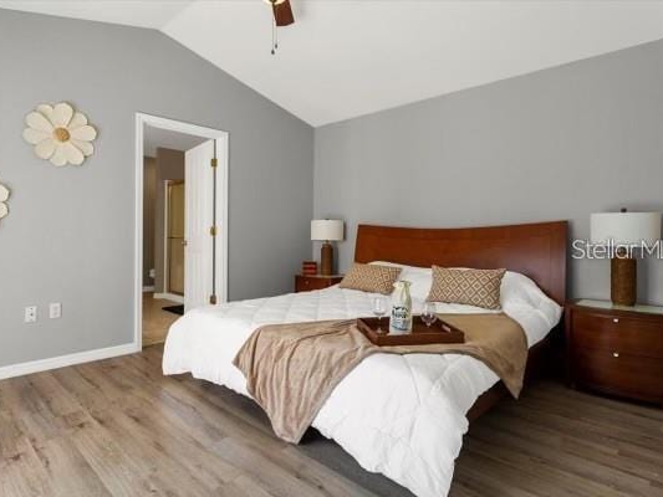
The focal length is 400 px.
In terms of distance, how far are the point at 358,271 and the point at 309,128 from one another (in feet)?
7.42

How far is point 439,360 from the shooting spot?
1784mm

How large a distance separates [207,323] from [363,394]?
129 centimetres

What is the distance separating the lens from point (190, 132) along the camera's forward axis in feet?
12.8

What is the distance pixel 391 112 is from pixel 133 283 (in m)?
3.15

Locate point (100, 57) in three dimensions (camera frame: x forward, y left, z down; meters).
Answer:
(3.26, 1.96, -1.61)

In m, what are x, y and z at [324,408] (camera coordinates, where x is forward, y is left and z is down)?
(1.85, 0.04, 0.75)

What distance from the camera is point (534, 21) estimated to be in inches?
113

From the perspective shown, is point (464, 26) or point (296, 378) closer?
point (296, 378)

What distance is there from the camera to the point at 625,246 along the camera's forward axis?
2949 mm

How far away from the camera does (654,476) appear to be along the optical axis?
188 cm

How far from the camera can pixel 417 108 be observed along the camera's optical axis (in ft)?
13.6

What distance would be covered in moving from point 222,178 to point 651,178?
3.72m

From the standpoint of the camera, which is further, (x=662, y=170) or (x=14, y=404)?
(x=662, y=170)

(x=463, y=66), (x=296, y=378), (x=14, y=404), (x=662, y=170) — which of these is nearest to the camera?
(x=296, y=378)

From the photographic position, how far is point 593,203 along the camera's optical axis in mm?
3169

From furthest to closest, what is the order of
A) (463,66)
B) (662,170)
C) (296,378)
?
(463,66) > (662,170) > (296,378)

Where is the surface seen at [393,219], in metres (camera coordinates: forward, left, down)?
(4.38, -0.68, -0.32)

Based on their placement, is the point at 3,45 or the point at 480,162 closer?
the point at 3,45

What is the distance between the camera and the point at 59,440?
2024mm

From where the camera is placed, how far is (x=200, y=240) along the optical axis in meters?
4.45

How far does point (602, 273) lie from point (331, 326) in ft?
7.47

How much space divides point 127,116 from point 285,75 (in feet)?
5.26
